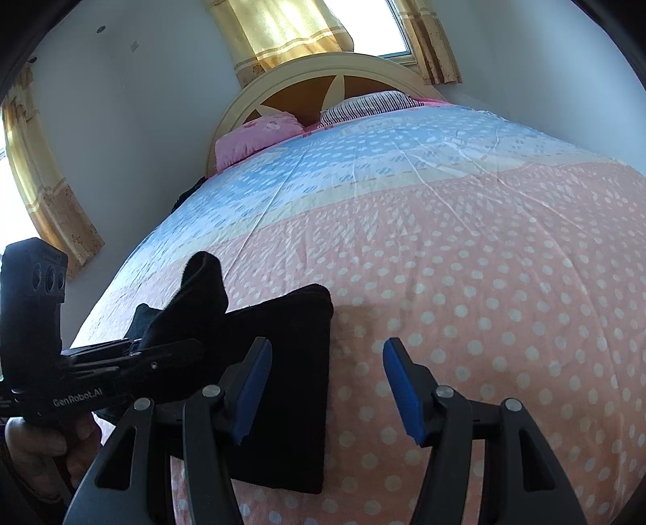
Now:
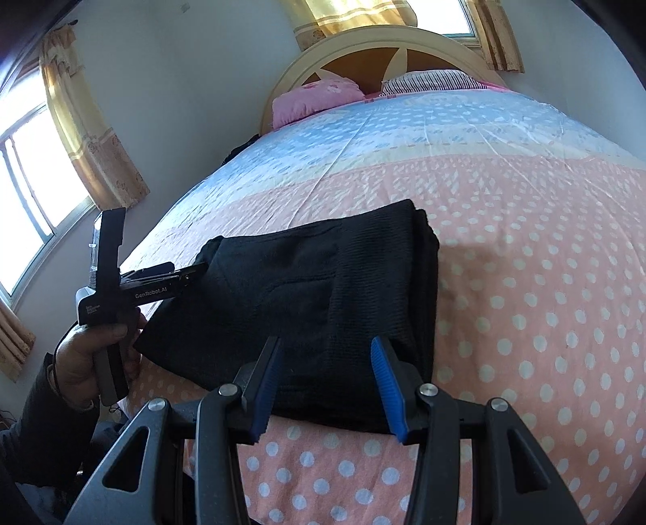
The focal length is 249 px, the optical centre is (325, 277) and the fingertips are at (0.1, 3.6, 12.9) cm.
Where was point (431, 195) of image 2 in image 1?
[346, 245]
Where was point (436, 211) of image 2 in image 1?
[348, 264]
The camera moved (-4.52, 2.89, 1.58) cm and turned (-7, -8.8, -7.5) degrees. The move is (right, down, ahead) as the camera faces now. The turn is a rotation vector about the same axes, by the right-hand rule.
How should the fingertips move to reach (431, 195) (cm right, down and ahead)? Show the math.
Match in image 1: (346, 245)
Lens distortion: too large to triangulate
Estimated depth ≈ 24.6 cm
Right of the camera ≈ 11.7 cm
Down from the camera ≈ -9.0 cm
Offset = (right, down, depth) - fingertips = (11.7, -9.0, 24.6) - (0.1, 3.6, 12.9) = (11.6, -12.6, 11.7) cm
Between the fingers? no
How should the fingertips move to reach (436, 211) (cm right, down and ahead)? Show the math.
Match in image 1: (348, 264)
Lens distortion: too large to triangulate
Estimated depth ≈ 21.8 cm
Right of the camera ≈ 10.8 cm
Down from the camera ≈ -6.4 cm
Offset = (right, down, depth) - fingertips = (10.8, -6.4, 21.8) - (0.1, 3.6, 12.9) = (10.7, -10.0, 8.9) cm
Between the fingers? no
